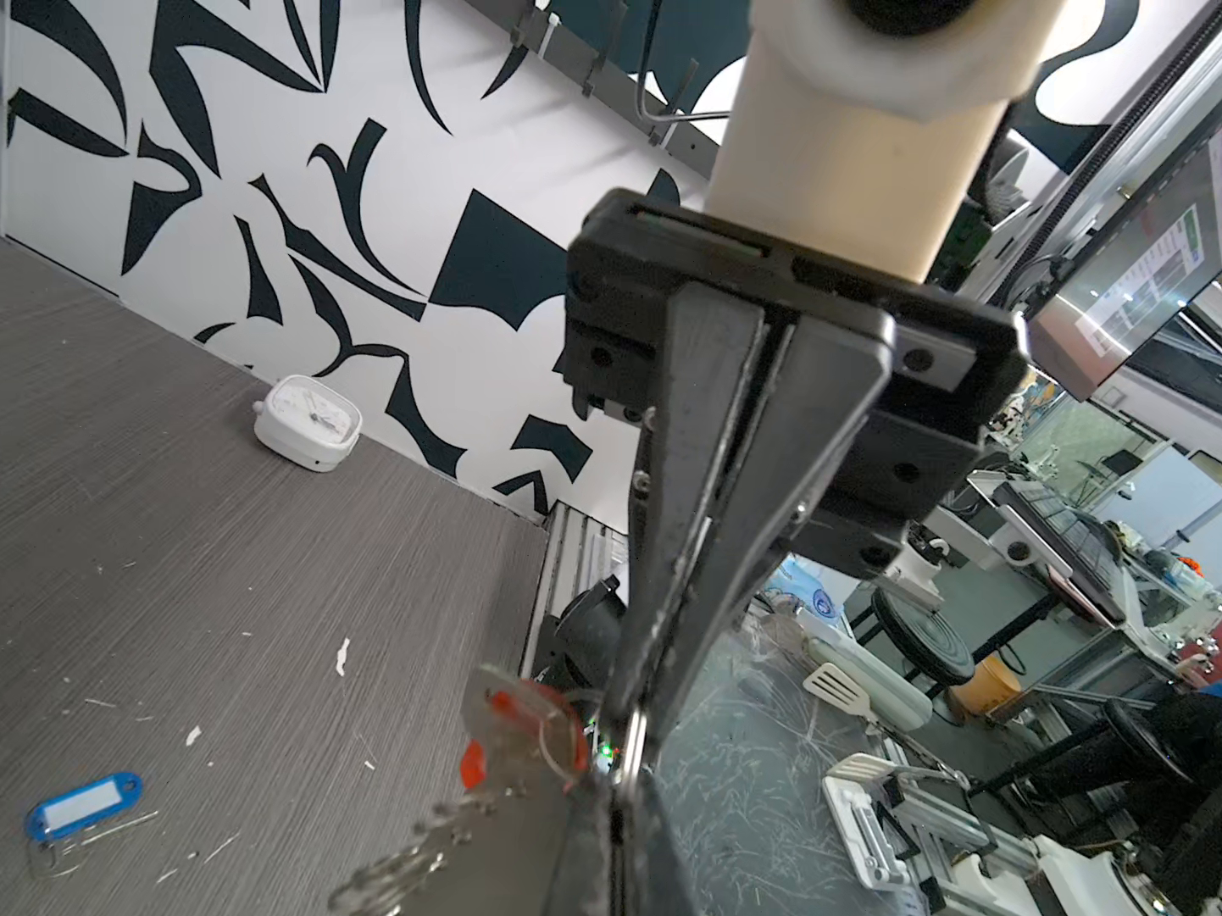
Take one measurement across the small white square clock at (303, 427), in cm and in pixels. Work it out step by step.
Real size ≈ 9.0 cm
Edges: (284, 458), (329, 387)
Size in the image = √((329 - 284)² + (458 - 387)²) = 84 px
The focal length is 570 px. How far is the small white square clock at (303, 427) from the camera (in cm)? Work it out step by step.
Distance = focal length · real size / size in the image = 570 · 9.0 / 84 = 61.1 cm
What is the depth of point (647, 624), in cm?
9.2
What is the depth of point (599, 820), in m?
0.081
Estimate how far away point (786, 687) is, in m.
0.777
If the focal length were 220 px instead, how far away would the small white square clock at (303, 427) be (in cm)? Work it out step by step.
Distance = focal length · real size / size in the image = 220 · 9.0 / 84 = 23.6 cm
